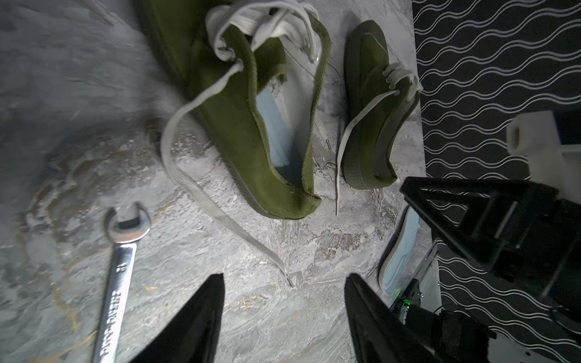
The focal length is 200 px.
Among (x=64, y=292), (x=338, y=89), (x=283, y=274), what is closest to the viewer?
(x=64, y=292)

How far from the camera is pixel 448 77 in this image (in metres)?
0.57

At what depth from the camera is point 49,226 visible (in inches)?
5.08

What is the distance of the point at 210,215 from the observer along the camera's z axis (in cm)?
19.0

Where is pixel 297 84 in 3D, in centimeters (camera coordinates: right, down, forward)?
(1.1, -7.3, 18.3)

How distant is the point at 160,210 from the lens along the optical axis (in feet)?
0.55

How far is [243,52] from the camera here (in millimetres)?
136

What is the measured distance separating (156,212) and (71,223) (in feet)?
0.16

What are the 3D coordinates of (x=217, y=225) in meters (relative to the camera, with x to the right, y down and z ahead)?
(-0.067, 0.049, 0.199)

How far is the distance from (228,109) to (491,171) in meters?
0.71

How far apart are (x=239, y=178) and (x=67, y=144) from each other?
115 millimetres

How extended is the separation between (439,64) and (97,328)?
0.82 metres

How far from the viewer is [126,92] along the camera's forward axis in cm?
15.5

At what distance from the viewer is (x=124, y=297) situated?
15.0cm

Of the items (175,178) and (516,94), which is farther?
(516,94)

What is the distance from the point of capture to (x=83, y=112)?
0.14 meters

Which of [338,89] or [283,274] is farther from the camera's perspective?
[338,89]

